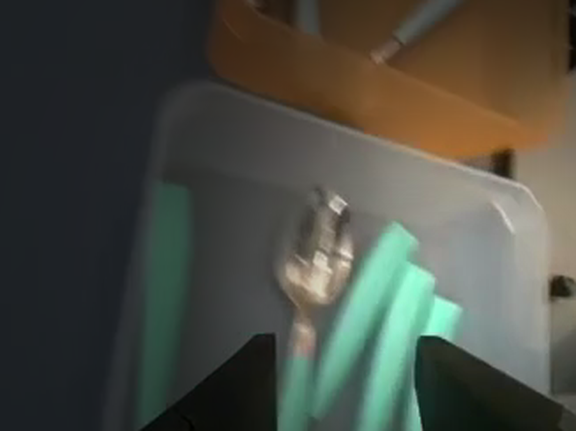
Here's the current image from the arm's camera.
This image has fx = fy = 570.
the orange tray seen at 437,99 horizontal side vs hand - Right.
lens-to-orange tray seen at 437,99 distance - 10.6 inches.
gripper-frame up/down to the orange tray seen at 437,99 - Up 1.3 inches.
